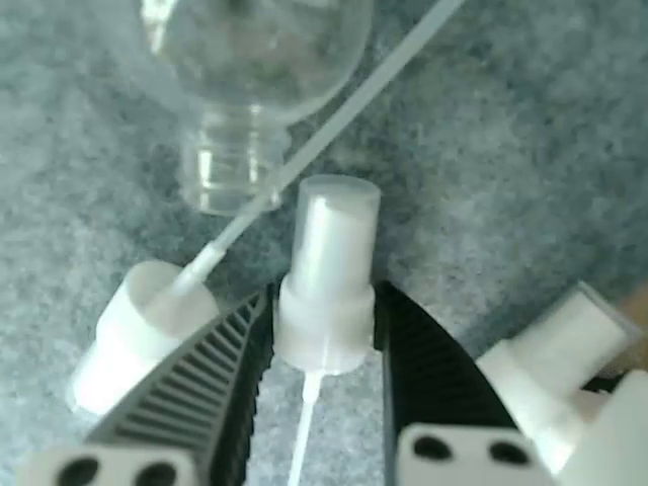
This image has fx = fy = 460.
From this vantage point, how far off is point 589,320?
Answer:
approximately 4.7 in
So how far away from us is point 637,102 in this picture?
Answer:
approximately 4.1 in
Roughly how far is point 637,102 from point 310,135 in the actual scene?
Answer:
approximately 3.0 in
What's the as-the-crow-flies distance from point 337,228 to point 513,302?
Answer:
approximately 2.3 in
I want the depth gap: how far behind point 402,55 is point 513,302?
Answer:
approximately 1.0 in
Quick one: point 310,135 or point 491,332, which is farther out from the camera?
Answer:
point 491,332
Could you estimate how far point 337,228 is from the camera?
Answer:
approximately 4.0 in
